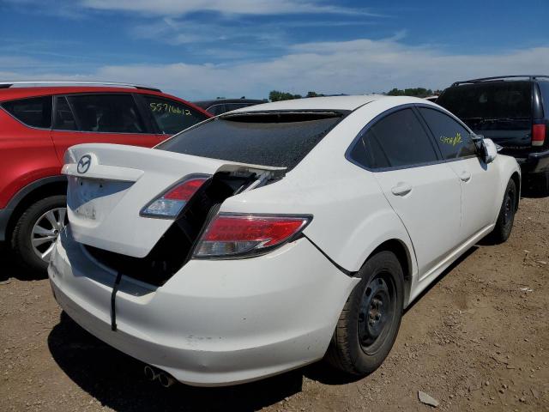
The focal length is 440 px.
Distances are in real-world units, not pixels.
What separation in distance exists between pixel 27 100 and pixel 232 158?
8.24ft

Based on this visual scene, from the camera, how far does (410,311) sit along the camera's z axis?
10.6ft

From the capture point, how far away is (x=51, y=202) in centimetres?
387

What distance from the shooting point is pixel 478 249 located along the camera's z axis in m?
4.45

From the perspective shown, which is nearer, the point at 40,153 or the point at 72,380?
the point at 72,380

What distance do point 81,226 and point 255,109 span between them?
1.50 m

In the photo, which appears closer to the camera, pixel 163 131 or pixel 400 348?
pixel 400 348

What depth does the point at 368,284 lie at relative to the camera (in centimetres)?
227

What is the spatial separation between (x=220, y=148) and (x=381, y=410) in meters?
1.68

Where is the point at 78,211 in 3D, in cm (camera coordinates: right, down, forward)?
(-99, 3, 225)

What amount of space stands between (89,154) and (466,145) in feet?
9.50

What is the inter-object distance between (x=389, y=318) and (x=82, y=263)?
1699 mm

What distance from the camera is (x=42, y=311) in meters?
3.31

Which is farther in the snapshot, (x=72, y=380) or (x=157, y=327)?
(x=72, y=380)

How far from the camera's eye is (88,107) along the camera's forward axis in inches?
172

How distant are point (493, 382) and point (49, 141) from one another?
380 cm

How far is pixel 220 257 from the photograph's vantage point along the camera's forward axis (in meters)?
1.83

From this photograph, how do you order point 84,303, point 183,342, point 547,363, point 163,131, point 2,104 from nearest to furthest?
point 183,342
point 84,303
point 547,363
point 2,104
point 163,131

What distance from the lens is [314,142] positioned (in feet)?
7.66

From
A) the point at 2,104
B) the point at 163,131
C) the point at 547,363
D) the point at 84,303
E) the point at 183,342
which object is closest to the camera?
the point at 183,342

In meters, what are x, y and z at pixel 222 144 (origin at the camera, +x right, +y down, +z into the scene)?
(-0.32, -0.37, 2.71)

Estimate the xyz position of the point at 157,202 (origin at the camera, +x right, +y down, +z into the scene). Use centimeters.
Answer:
(-50, -2, 188)

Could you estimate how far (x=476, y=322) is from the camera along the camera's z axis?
120 inches
